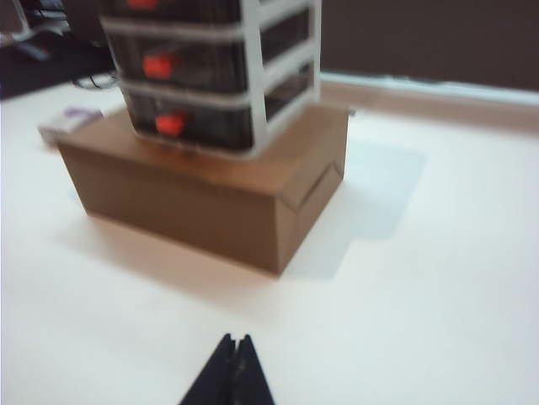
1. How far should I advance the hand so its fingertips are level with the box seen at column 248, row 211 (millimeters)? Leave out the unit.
186
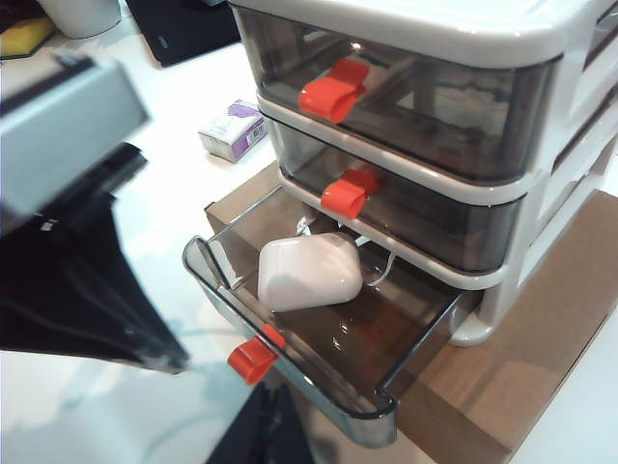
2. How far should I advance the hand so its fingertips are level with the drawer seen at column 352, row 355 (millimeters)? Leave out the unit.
98
